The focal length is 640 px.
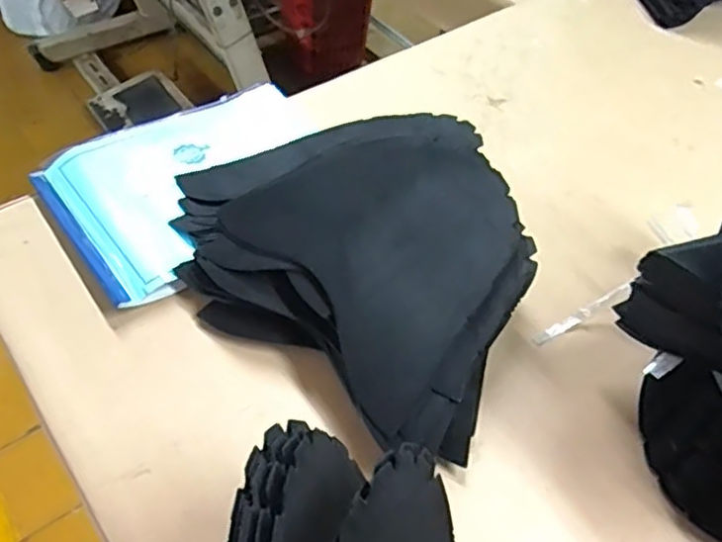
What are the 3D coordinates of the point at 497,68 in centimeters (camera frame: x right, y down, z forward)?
(18.0, -26.5, 84.6)

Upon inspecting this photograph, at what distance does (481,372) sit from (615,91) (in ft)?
1.589

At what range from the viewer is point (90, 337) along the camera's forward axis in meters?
0.574

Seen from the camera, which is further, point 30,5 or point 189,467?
point 30,5

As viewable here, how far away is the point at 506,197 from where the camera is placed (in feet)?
1.897

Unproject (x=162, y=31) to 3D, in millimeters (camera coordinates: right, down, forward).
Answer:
(-605, -732, 1967)

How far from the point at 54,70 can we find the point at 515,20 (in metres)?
1.539

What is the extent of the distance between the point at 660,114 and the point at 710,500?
0.506 metres

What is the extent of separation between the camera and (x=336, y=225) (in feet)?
1.813

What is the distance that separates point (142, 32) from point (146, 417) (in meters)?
1.754

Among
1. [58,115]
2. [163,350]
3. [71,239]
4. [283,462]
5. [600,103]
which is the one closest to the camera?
[283,462]

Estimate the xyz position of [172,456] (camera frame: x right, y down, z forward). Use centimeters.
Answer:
(-14.8, 14.6, 50.7)

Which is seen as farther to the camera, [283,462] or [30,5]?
[30,5]

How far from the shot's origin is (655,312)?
50.9cm

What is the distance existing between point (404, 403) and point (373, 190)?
0.188 m

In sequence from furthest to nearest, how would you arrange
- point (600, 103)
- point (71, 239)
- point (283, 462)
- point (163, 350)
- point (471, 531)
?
point (600, 103) > point (71, 239) > point (163, 350) > point (471, 531) > point (283, 462)

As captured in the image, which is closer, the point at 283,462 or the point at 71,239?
the point at 283,462

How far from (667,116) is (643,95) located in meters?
0.046

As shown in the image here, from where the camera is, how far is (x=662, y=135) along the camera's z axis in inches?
30.63

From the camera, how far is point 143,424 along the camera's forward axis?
0.520 metres

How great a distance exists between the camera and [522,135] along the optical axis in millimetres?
778

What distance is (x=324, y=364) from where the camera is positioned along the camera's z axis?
562 millimetres

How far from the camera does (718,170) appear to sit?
73.3cm
